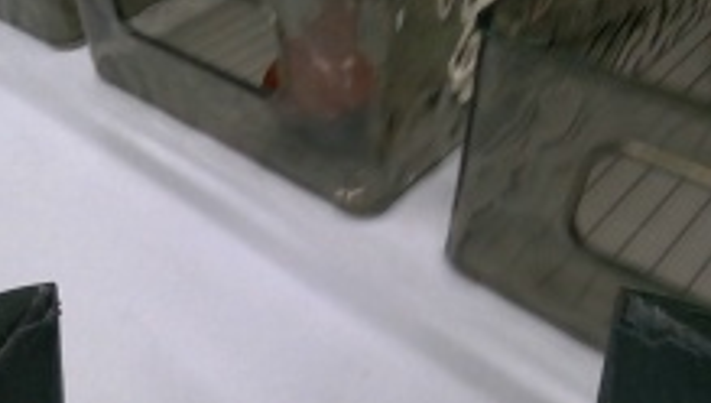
sensor-to-surface at (287, 4) distance (mm): 197
the surface at (342, 320) camera distance (mm): 198
the surface at (391, 222) depth beyond the surface at (105, 381) (mm): 49
distance camera to the surface at (193, 297) (mm): 203
far object the surface at (300, 320) vs the surface at (352, 219): surface at (352, 219)
